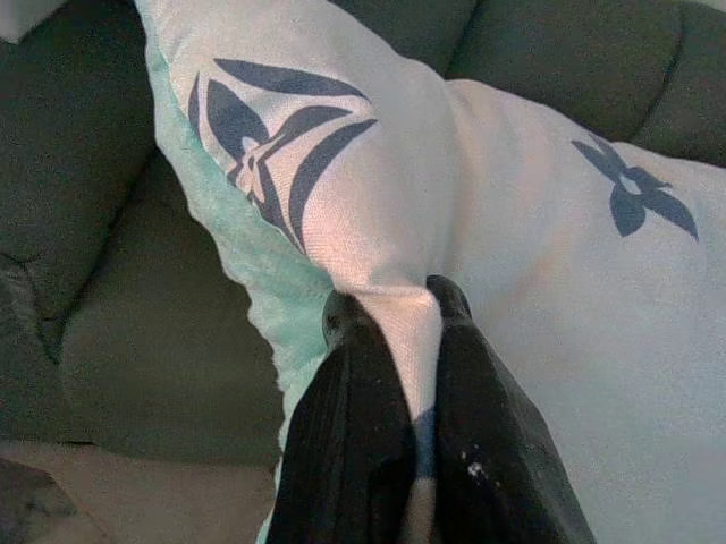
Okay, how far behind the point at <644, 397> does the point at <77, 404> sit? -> approximately 16.4 in
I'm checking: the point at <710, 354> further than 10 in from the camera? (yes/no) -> no
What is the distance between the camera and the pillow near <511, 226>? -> approximately 4.9 in
